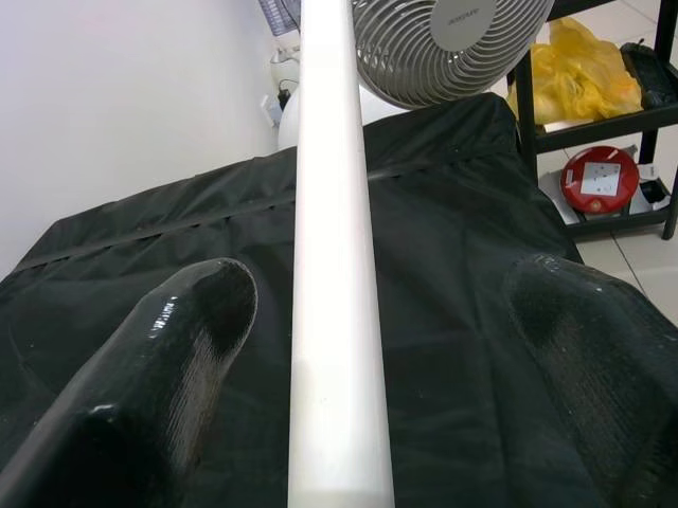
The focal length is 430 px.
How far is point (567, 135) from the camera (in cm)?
89.5
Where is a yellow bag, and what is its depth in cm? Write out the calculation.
Pixel: (583, 82)
Edges: (580, 24), (589, 119)
Size in pixels = √((589 − 580)² + (119 − 24)²) = 95 px
Real size ≈ 20.4 cm
Distance = focal length × real size ÷ size in pixels = 430 × 20.4 ÷ 95 = 92.3 cm
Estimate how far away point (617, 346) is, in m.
0.066
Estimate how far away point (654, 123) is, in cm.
85.7
